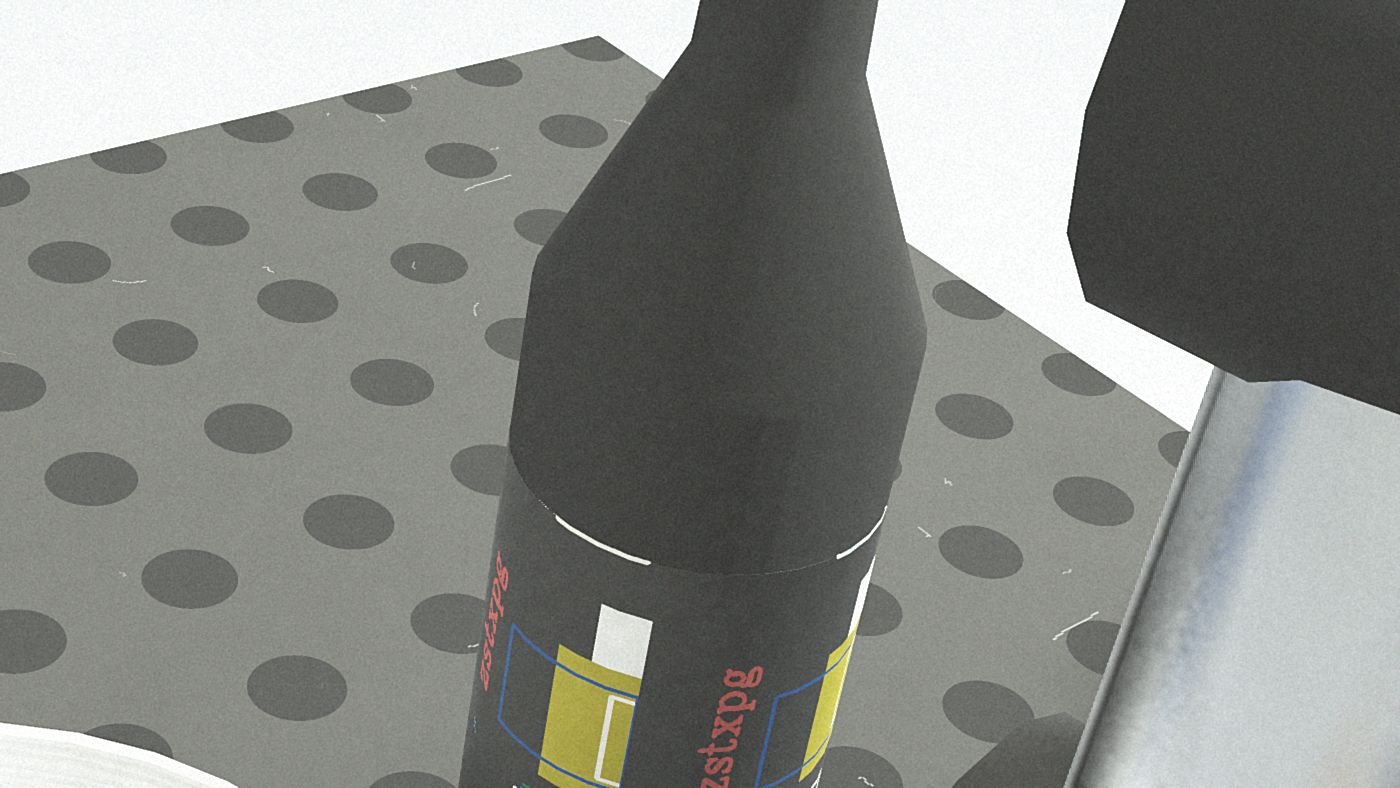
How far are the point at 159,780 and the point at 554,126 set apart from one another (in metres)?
0.441

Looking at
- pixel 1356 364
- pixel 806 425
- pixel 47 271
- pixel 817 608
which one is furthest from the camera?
pixel 47 271

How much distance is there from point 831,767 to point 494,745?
0.162 meters

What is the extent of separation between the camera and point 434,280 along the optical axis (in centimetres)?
82.0

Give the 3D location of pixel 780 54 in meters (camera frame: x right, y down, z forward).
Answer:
(0.014, -0.058, 0.431)

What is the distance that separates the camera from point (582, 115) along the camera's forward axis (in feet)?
3.060

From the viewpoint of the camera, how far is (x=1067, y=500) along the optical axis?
0.773 metres

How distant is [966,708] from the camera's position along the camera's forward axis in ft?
2.237

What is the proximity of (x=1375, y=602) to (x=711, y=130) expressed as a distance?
0.678 feet

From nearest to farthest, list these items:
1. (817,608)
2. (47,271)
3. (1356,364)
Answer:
1. (1356,364)
2. (817,608)
3. (47,271)

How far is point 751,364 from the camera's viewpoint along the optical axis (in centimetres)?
44.4

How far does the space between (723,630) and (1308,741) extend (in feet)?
0.712

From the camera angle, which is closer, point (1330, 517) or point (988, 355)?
point (1330, 517)

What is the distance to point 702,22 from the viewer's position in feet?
1.442

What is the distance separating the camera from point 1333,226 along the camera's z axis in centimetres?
23.6

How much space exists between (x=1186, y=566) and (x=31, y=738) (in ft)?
1.047

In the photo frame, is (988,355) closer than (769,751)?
No

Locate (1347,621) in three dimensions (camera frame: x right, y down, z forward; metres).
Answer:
(0.066, 0.023, 0.257)

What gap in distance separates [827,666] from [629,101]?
0.483 m

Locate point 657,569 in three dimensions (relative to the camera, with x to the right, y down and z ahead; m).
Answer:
(-0.008, 0.032, 0.466)

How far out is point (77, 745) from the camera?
0.524 metres

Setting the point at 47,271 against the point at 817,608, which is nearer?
the point at 817,608

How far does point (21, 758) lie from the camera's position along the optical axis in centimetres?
52.5
